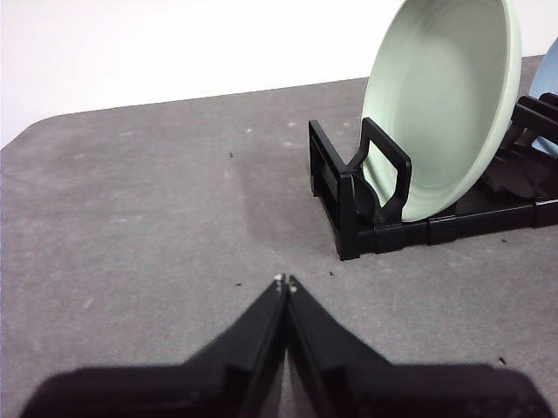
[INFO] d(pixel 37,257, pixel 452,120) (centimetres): 37.7
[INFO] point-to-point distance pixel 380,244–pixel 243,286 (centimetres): 11.5
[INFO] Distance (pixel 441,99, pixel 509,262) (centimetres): 14.2
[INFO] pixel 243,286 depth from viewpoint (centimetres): 30.6
